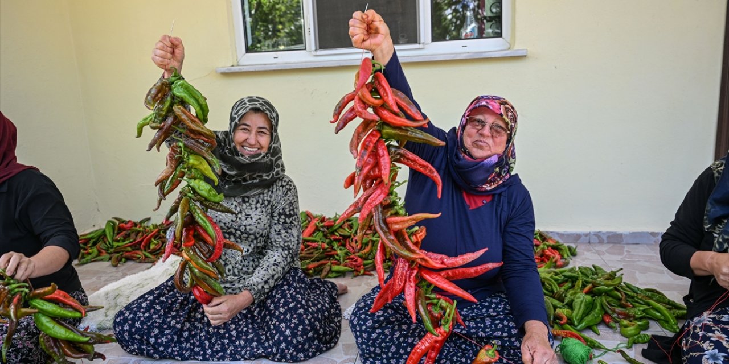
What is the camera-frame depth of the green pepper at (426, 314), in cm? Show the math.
Edges: (419, 288), (434, 335)
True size parallel to the image plane ~ 16.4 cm
Apparent size = sqrt((434 - 419)**2 + (335 - 288)**2) = 49 px
Focal length ~ 510 px
Distance from the camera = focal length * true size / apparent size = 510 * 16.4 / 49 = 170.7 cm
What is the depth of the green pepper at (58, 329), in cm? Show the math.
Edges: (33, 316), (88, 341)
True size parallel to the image plane ~ 20.5 cm
Apparent size = sqrt((88 - 33)**2 + (341 - 316)**2) = 60 px
Distance from the camera = focal length * true size / apparent size = 510 * 20.5 / 60 = 174.2 cm
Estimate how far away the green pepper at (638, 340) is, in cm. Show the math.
Edges: (626, 343), (650, 336)
True size parallel to the image plane ~ 12.0 cm
Apparent size = sqrt((650 - 626)**2 + (343 - 336)**2) = 25 px
Distance from the camera = focal length * true size / apparent size = 510 * 12.0 / 25 = 244.8 cm
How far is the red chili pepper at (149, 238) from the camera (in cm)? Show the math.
Edges: (157, 228), (140, 249)
True size parallel to the image plane ~ 21.7 cm
Apparent size = sqrt((157 - 140)**2 + (249 - 228)**2) = 27 px
Distance from the camera = focal length * true size / apparent size = 510 * 21.7 / 27 = 409.9 cm
